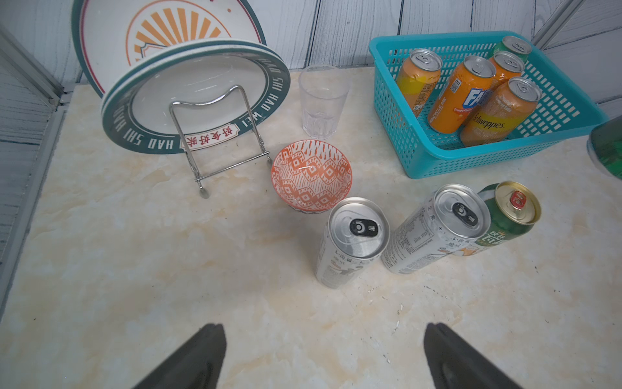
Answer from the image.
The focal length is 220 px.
**To centre the white can at (450, 222), which direction would be productive to pan, right or left?**
right

**Relative to the green-and-cream can at (510, 200), is steering to the left a move toward or away from it?**
away from

**Suppose the picture were reflected as in a mirror. Where would the white can at (450, 222) sit relative to the gripper, right or left?**
left

**Would the white can at (450, 222) need a longer hook than the end orange can at (469, 81) to pull it in to the camera?**
no

